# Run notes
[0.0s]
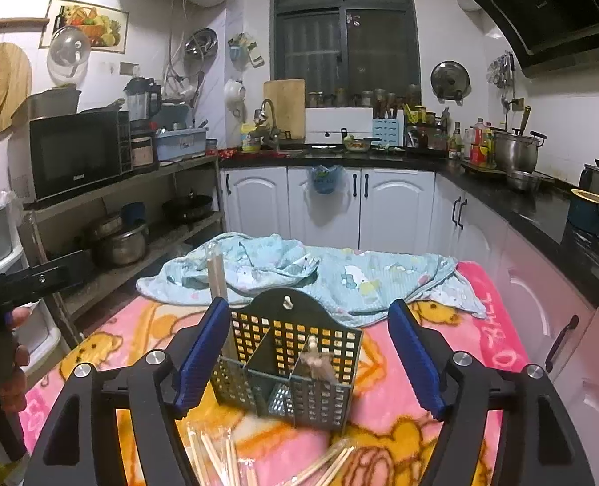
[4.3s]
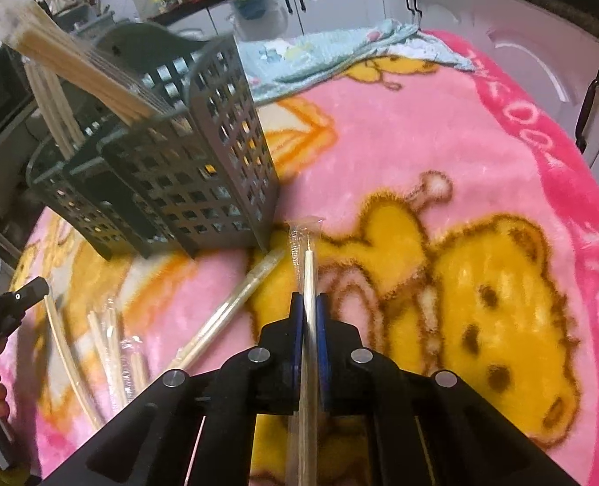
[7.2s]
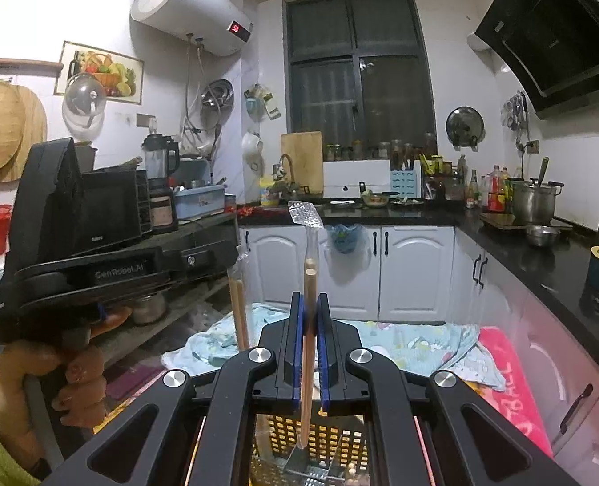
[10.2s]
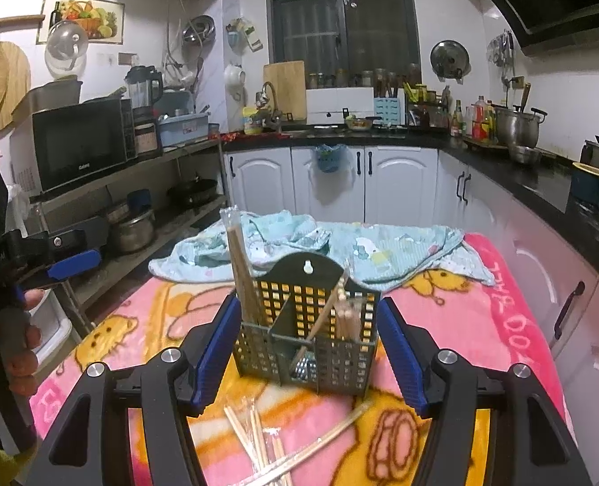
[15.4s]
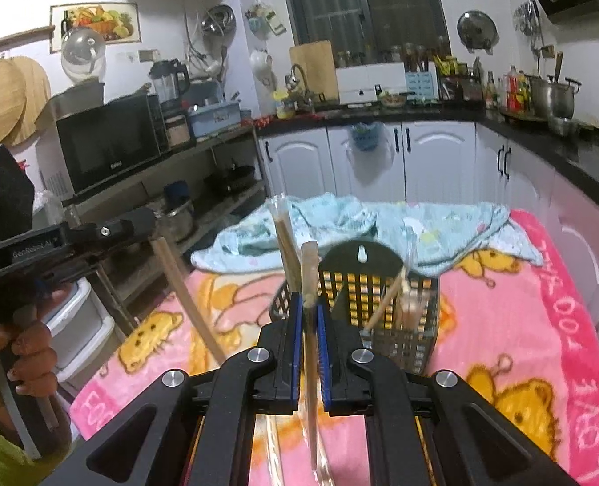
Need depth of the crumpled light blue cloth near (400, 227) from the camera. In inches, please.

21.0 inches

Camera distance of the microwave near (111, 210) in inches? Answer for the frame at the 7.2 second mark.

31.3 inches

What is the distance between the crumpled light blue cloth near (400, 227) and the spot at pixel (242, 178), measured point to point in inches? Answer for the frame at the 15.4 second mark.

45.8 inches

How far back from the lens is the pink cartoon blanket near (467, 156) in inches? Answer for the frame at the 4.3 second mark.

7.0 inches

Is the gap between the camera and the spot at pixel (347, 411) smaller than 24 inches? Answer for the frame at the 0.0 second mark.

yes

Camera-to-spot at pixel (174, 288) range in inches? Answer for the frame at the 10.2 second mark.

21.1 inches

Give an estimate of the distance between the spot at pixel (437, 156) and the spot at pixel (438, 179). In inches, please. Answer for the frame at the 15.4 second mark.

5.4 inches

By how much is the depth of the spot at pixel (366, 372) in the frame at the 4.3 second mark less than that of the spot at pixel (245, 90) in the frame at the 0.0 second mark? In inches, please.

70.8 inches

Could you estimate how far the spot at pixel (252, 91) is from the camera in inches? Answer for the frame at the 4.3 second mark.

11.4 inches

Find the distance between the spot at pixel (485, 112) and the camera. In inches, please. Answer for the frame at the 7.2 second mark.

57.5 inches

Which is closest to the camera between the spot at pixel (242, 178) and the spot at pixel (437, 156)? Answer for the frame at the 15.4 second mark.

the spot at pixel (437, 156)

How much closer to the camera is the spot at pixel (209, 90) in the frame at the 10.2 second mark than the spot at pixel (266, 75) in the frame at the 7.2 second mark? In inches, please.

10.3 inches

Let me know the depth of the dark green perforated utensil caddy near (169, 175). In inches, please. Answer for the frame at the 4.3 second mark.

4.9 inches

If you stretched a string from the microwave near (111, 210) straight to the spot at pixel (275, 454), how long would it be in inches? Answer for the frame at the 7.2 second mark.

35.2 inches

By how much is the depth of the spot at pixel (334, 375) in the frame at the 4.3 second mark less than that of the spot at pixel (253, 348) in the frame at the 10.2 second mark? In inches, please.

9.3 inches

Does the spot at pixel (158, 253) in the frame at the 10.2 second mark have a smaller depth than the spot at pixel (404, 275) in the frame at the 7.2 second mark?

yes

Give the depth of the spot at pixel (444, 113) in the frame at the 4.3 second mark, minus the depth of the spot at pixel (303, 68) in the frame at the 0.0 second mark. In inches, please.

-65.3 inches

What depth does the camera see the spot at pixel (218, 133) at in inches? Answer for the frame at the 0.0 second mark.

69.6 inches

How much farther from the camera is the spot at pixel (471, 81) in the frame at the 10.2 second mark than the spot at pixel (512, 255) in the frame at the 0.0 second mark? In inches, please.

34.6 inches

